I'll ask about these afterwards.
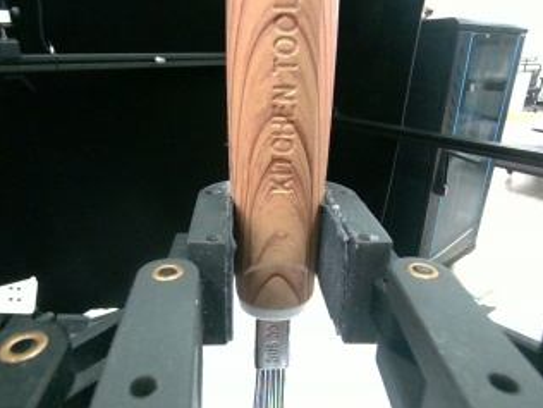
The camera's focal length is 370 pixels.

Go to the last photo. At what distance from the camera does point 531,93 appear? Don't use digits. seventeen feet
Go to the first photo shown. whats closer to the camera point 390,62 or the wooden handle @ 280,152 the wooden handle @ 280,152
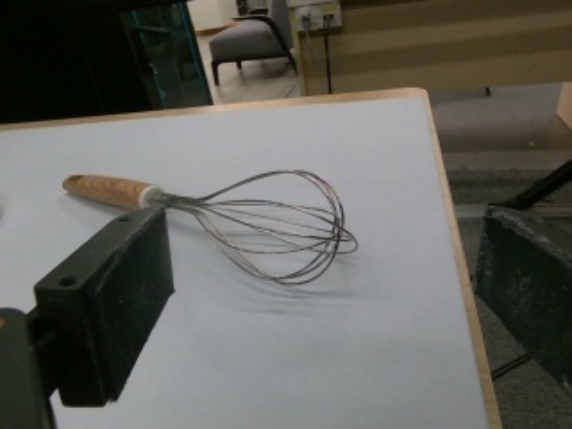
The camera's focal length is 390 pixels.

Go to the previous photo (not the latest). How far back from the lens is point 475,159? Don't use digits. six feet
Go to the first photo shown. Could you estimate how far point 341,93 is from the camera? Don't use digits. five feet
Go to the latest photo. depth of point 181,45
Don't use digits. six feet
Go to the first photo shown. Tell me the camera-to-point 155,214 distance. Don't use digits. four feet
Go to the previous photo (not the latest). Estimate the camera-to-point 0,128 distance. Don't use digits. three feet
